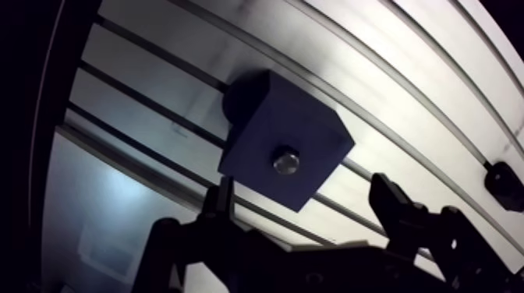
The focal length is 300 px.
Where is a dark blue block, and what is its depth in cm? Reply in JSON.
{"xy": [281, 120], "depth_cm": 20.4}
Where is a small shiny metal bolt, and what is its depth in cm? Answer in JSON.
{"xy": [286, 163], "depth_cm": 20.9}
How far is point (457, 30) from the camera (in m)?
0.223
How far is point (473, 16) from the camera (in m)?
0.213
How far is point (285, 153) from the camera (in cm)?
20.8
